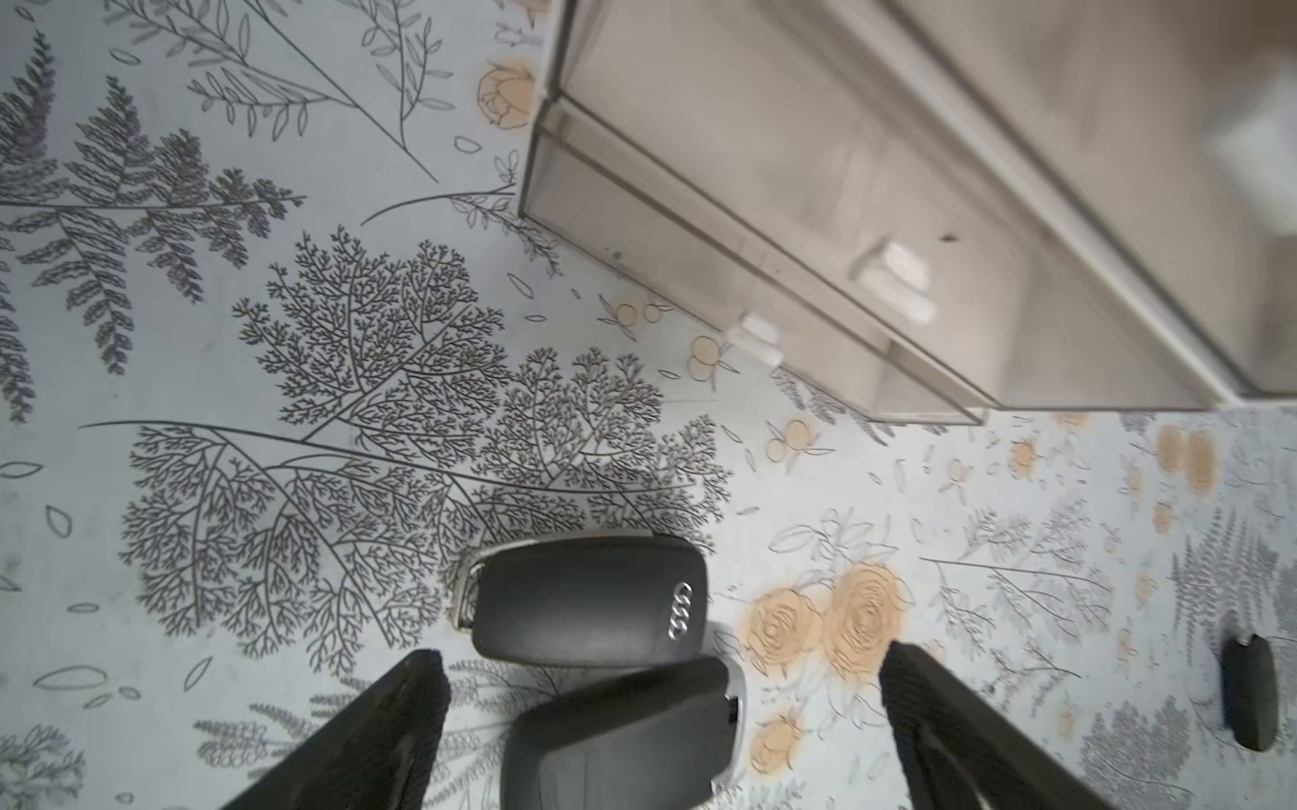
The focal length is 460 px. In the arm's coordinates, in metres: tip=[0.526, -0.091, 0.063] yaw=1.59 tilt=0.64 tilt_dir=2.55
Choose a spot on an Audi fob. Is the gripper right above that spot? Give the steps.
Audi fob: at (583, 600)
Spot straight below the gripper: (611, 609)
Offset right in the image: about -0.008 m
Offset up in the image: about 0.004 m
Image right, in the arm's axes = (cos(yaw), sin(yaw)) = (cos(1.59), sin(1.59)) = (-0.019, 1.000)
Image up, in the arm's axes = (-sin(yaw), cos(yaw)) = (-1.000, -0.019)
Move = offset right * image right + offset up * image up = -0.008 * (-0.019, 1.000) + 0.004 * (-1.000, -0.019) = (-0.004, -0.008) m
Target = tip + move = (0.526, -0.091) + (-0.004, -0.008) = (0.522, -0.099) m
Distance to move = sqrt((-0.004)^2 + (-0.008)^2) = 0.009 m
Lined up (within 0.02 m)? 0.009 < 0.02, so yes
